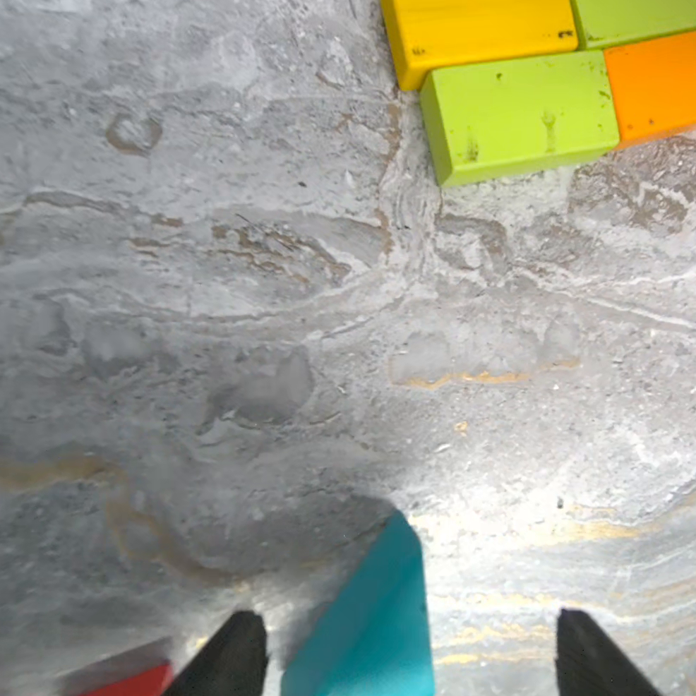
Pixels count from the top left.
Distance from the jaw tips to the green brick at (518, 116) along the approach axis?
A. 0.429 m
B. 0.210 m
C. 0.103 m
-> C
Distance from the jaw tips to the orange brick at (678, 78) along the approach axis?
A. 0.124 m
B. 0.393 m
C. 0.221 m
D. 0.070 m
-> A
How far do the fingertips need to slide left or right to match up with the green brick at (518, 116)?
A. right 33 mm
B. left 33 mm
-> A
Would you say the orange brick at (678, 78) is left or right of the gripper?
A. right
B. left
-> A
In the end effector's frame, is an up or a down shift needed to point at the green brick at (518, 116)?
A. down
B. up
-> B
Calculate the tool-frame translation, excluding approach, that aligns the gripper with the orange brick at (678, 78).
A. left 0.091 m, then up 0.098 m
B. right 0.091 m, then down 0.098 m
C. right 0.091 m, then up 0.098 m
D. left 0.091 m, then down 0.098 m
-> C
